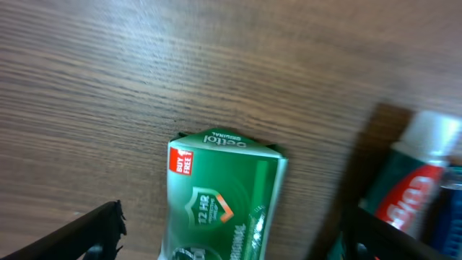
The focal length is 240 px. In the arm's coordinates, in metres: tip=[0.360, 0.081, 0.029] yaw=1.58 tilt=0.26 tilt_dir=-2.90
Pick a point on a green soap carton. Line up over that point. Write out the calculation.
Green soap carton: at (219, 202)
Where the gripper would land: (231, 197)
Gap right in the picture: about -0.005 m
Gap up in the picture: about -0.002 m
Picture right, in the arm's axes = (cos(yaw), sin(yaw)) = (cos(1.58), sin(1.58)) = (-0.009, 1.000)
Picture up, in the arm's axes = (-sin(yaw), cos(yaw)) = (-1.000, -0.009)
Move = gap right * picture right + gap up * picture up = -0.005 * (-0.009, 1.000) + (-0.002) * (-1.000, -0.009) = (0.002, -0.005) m
Goal = tip + move = (0.360, 0.081) + (0.002, -0.005) = (0.362, 0.076) m
Length of the move = sqrt(0.002^2 + (-0.005)^2) = 0.005 m
Lined up already (within 0.02 m)? 0.005 < 0.02, so yes
